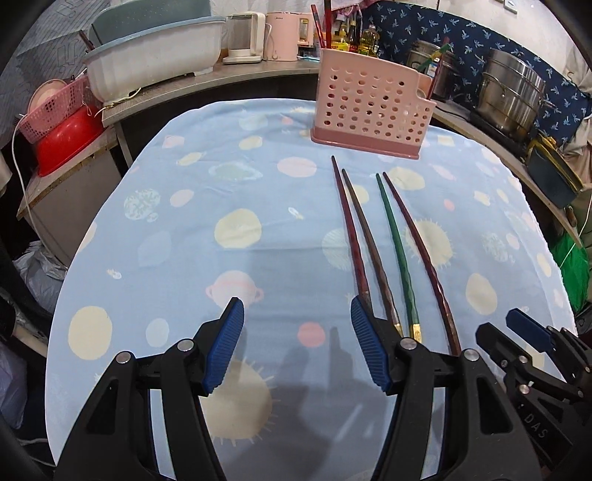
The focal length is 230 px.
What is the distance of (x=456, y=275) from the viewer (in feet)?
0.623

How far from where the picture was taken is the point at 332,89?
259 millimetres

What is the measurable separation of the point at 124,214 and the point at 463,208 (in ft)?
1.449

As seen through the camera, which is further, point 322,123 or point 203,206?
point 322,123

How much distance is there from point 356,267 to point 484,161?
0.437 meters

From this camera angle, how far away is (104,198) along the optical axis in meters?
0.435

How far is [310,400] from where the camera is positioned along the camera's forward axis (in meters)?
0.123

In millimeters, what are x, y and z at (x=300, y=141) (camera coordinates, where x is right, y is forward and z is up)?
(6, 316, 146)

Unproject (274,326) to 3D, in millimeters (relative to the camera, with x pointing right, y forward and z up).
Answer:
(-16, 156, -62)

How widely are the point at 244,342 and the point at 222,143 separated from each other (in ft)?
0.905

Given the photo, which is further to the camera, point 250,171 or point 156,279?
point 250,171

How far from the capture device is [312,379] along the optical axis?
0.434 feet

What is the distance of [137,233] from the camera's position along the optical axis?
198 millimetres

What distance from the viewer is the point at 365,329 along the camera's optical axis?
0.091 m

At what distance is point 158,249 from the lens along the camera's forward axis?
188 mm

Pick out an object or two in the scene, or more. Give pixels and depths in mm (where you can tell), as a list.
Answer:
- cloth-covered table (184, 229): 205 mm
- white basin (155, 62)
- pink perforated utensil holder (370, 107): 270 mm

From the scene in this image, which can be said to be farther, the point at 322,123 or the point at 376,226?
the point at 322,123

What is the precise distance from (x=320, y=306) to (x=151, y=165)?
30.3cm
